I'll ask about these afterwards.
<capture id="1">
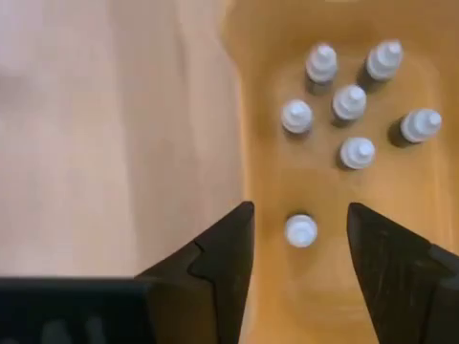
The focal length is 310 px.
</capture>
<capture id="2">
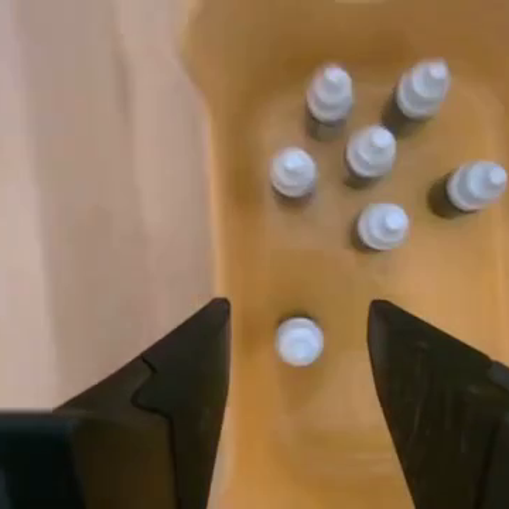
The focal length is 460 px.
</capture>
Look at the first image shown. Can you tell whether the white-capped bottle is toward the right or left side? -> right
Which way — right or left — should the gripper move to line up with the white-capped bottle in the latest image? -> right
